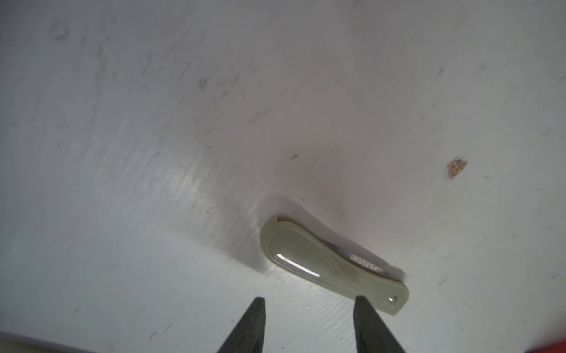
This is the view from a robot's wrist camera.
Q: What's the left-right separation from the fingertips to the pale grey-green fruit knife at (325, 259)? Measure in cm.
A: 1.6 cm to the right
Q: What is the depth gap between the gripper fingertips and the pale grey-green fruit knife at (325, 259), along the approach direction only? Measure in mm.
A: 13 mm
